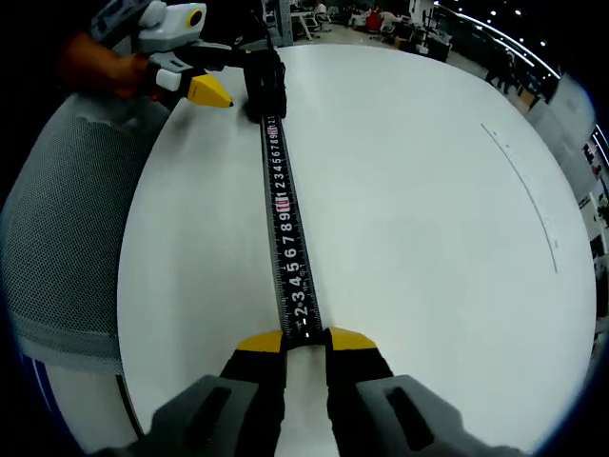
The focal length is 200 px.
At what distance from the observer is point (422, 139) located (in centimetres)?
20.0

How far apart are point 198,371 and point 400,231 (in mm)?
201

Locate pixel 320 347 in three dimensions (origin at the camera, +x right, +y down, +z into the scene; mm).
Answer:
(8, 74, 119)

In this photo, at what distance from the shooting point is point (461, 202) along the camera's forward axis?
6.45 inches

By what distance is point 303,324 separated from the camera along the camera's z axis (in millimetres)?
116

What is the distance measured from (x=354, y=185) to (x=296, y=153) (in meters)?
0.068

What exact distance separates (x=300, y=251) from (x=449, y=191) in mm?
167

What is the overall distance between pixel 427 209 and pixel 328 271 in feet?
0.358

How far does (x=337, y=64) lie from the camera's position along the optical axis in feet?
1.000

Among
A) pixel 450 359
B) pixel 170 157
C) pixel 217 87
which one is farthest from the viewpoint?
pixel 170 157

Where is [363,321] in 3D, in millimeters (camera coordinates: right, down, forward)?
(39, 60, 129)

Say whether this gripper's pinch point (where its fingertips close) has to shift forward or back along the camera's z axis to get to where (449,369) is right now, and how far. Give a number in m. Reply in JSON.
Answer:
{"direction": "back", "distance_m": 0.020}

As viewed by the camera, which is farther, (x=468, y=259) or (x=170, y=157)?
(x=170, y=157)

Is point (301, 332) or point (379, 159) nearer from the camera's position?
point (301, 332)

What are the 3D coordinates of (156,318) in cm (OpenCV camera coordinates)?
(-13.5, 7.4, 13.1)

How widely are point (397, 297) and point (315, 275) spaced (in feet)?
0.209

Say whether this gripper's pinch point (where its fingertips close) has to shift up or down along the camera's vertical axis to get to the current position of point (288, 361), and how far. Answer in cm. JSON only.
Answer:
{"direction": "down", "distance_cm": 2.4}

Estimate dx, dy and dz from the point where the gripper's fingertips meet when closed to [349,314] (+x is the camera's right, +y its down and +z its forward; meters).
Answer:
(0.025, -0.007, 0.006)

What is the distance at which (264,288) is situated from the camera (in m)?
0.141

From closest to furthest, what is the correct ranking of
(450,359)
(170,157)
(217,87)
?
(450,359) < (217,87) < (170,157)

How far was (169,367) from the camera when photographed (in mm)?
114

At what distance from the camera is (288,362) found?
119 millimetres

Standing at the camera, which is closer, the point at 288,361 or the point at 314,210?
the point at 288,361

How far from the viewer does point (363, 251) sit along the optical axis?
0.149 m

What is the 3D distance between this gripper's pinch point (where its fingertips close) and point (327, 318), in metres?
0.012

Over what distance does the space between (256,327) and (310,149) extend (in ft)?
0.562

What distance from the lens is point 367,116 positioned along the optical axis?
0.217 metres
